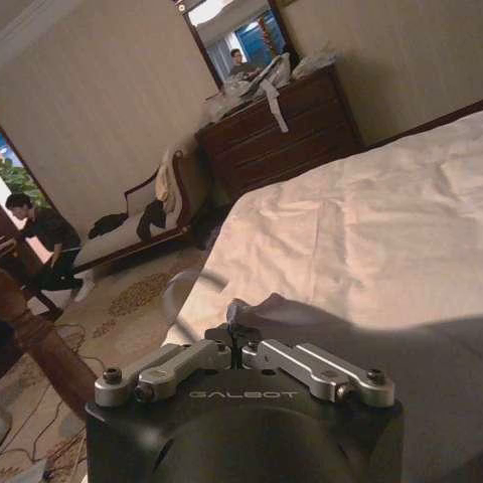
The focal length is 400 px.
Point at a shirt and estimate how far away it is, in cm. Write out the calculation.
Location: (48, 225)
Edge pixels: (27, 220), (80, 241)
Size in the image = √((80 − 27)² + (241 − 220)²) = 57 px
Real size ≈ 53.1 cm
Distance from the camera = focal length × real size / size in the image = 400 × 53.1 / 57 = 372.6 cm
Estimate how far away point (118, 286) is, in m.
3.719
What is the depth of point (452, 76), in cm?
304.2
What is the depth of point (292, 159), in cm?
314.8
